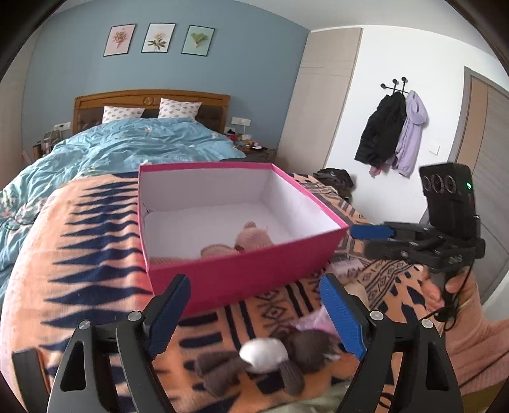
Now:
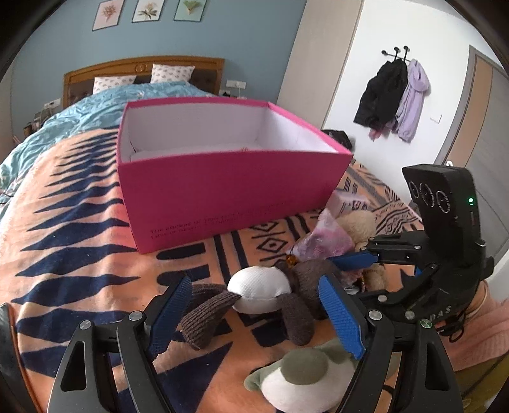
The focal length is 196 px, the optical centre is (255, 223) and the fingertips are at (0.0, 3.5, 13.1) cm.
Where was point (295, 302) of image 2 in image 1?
[291, 367]
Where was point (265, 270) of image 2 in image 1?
[269, 341]
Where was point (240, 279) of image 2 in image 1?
[250, 351]
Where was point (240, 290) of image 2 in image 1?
[250, 360]
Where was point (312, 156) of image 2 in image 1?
[310, 239]
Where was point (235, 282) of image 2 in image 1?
[245, 353]
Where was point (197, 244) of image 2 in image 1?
[211, 313]
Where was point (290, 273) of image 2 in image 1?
[288, 344]
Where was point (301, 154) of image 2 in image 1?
[300, 240]
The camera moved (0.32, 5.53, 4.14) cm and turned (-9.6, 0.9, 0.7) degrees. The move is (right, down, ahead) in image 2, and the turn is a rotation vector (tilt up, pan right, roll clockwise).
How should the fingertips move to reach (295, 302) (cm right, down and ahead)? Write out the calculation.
Same point in image 1: (291, 367)
Lens distortion: too large to triangulate
Depth by eye ≈ 13.8 cm
Right of the camera ≈ 3.0 cm
Down from the camera ≈ 6.0 cm
Offset = (right, down, depth) - fingertips = (3.0, 6.0, 13.8) - (0.0, 3.5, 13.1) = (3.0, 2.5, 0.7) cm
Would closing now pinch that exact spot? no
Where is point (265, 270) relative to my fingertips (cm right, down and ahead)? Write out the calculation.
Same point in image 1: (269, 341)
Lens distortion: too large to triangulate
Depth by eye ≈ 15.3 cm
Right of the camera = (x - centre x) × depth / focal length = (265 - 255) × 15.3 / 196 = 0.8 cm
Down from the camera = (y - centre y) × depth / focal length = (270 - 223) × 15.3 / 196 = 3.7 cm
Offset = (right, down, depth) - fingertips = (0.8, 3.7, 15.3) - (0.0, 3.5, 13.1) = (0.8, 0.2, 2.2) cm
Would closing now pinch that exact spot? no
